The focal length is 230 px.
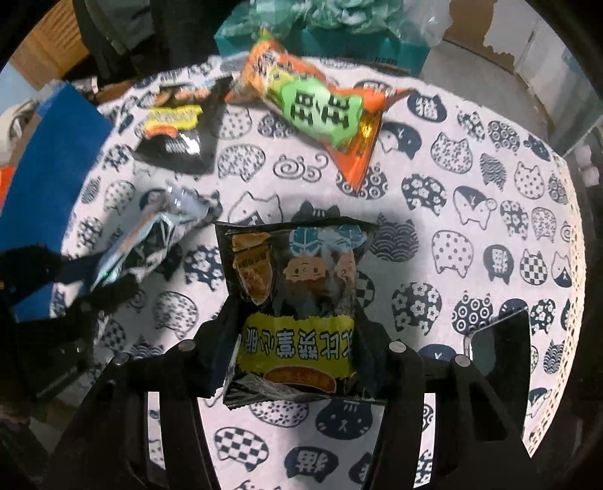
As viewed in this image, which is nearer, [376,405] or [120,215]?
[376,405]

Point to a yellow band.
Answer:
(297, 363)

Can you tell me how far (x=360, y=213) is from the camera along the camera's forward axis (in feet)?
0.542

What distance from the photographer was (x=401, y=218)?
16.0 cm

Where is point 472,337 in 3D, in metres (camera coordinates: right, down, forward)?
(0.130, 0.067, 0.119)

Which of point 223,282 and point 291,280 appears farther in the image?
point 223,282

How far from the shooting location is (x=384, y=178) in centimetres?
16.7

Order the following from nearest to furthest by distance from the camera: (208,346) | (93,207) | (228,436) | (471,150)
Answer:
(208,346)
(228,436)
(471,150)
(93,207)

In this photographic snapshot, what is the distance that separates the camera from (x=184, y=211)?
5.98 inches

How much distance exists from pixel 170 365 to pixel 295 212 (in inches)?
5.24

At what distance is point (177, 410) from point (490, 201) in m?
0.244

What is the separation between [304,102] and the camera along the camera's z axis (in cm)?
13.1

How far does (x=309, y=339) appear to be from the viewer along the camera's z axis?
8.6 cm

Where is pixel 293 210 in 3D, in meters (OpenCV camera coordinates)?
(0.001, -0.024, 0.172)

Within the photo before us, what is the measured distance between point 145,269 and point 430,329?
0.205 m

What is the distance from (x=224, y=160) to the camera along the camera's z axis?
0.614 ft

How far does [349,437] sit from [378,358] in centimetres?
10.7

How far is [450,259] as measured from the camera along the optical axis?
0.146 meters
